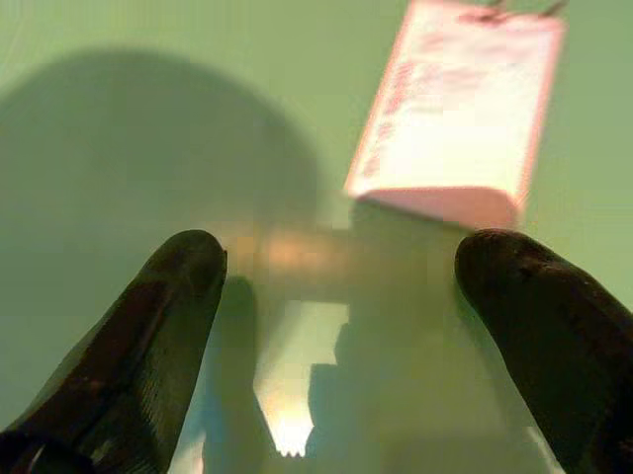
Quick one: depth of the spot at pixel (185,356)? 7.4 centimetres.
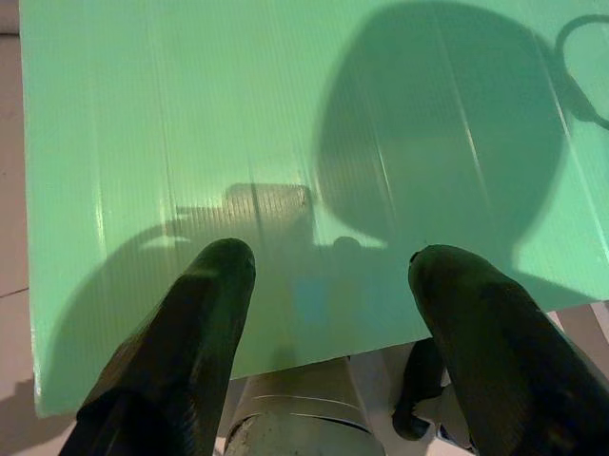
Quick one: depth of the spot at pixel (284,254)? 21.4 centimetres.
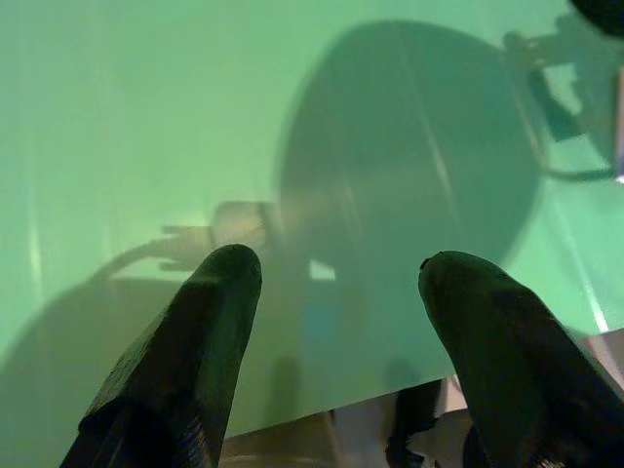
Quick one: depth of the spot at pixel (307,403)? 19.5 centimetres.
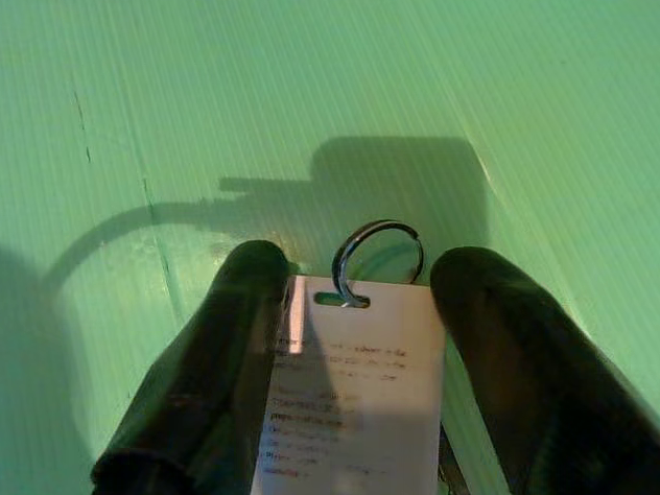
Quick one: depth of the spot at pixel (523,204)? 11.6 centimetres.
